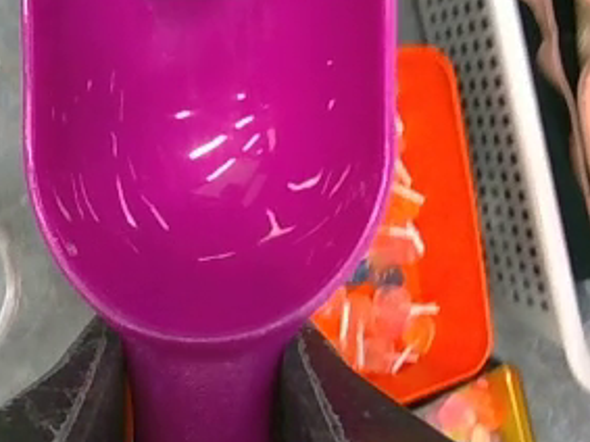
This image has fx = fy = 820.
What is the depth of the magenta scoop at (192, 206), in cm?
12.8
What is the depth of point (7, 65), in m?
0.40
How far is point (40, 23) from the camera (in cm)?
13.0
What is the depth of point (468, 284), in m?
0.46
